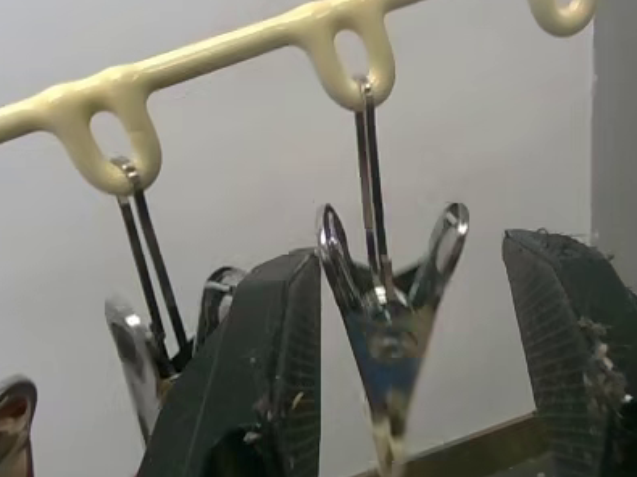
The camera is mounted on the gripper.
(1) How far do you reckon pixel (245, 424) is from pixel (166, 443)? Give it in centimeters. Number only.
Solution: 1
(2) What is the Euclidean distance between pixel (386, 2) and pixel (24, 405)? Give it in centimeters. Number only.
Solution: 12
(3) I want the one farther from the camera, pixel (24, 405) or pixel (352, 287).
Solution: pixel (24, 405)
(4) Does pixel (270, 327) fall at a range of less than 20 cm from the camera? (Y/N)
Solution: Y
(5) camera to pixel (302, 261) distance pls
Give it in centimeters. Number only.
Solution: 10
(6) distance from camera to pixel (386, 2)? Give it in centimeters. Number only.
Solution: 11
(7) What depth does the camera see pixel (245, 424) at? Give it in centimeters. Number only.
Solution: 7
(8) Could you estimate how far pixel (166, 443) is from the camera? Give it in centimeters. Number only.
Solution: 7
